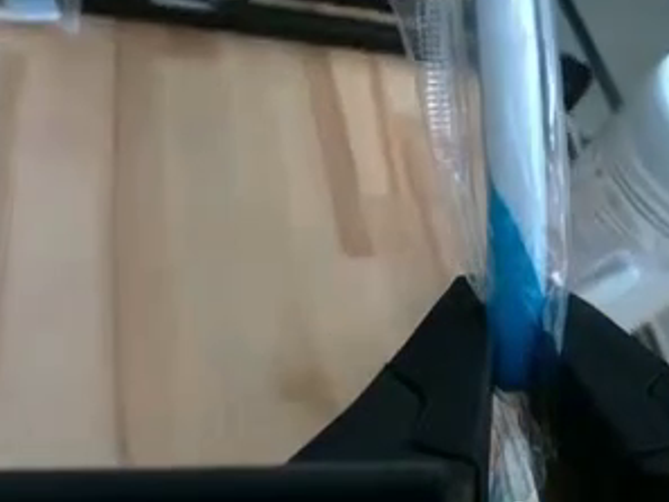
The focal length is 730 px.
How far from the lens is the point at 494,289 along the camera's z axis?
0.09 metres

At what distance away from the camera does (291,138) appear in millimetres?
542

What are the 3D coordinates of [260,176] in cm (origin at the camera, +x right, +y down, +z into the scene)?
(-4.9, -5.2, 51.7)

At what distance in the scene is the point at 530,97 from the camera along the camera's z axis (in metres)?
0.09

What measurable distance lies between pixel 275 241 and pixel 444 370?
420 millimetres

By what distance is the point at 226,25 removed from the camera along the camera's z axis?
57.4cm

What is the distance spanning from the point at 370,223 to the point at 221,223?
0.338 feet

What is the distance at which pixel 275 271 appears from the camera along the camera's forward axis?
0.48 metres

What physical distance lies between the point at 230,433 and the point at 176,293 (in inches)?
3.52

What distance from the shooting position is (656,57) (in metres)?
2.36

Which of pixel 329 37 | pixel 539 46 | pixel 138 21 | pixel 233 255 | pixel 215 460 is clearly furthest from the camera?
pixel 329 37

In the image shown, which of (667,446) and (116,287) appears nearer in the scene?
(667,446)

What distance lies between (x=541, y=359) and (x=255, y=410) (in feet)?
1.17

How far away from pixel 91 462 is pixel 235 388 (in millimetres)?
81

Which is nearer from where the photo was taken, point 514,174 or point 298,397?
point 514,174

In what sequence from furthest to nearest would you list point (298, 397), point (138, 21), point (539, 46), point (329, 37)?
point (329, 37), point (138, 21), point (298, 397), point (539, 46)

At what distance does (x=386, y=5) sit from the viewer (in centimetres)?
63.8

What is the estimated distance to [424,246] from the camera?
1.726ft

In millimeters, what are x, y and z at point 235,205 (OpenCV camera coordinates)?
(-63, -31, 499)

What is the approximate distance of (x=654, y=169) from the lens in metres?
0.35

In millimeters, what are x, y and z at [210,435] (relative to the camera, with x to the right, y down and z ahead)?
(-64, 98, 416)

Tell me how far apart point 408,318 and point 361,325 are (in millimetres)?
34

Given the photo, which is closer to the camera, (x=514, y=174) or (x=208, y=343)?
(x=514, y=174)
